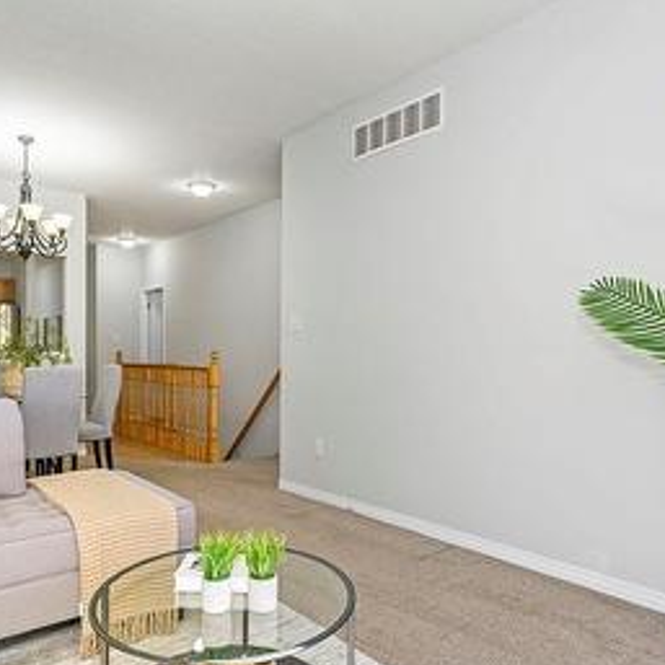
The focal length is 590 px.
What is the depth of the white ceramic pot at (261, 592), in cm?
149.1
